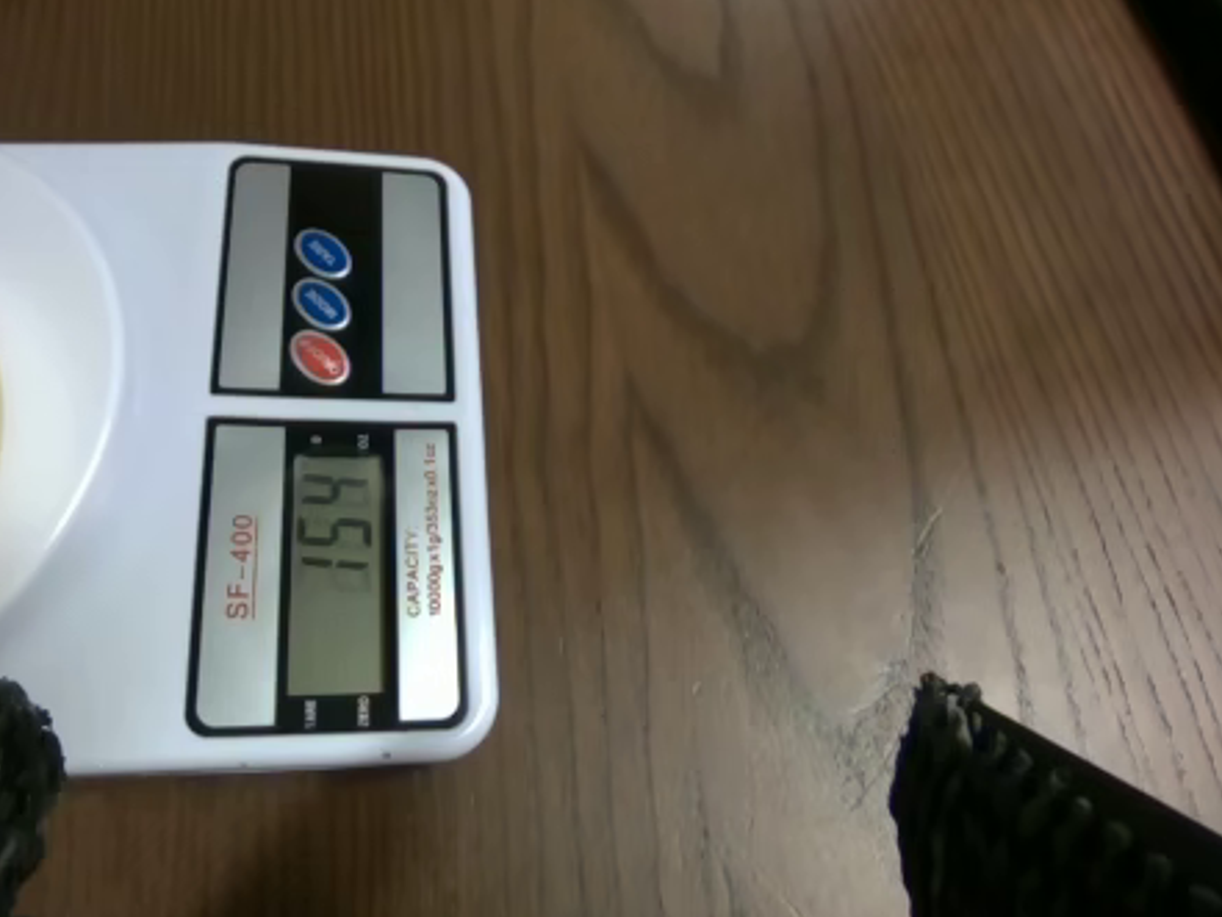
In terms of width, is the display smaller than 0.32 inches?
No
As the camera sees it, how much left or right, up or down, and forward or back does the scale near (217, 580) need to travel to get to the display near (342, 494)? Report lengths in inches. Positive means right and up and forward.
0.9, 0.7, 0.5
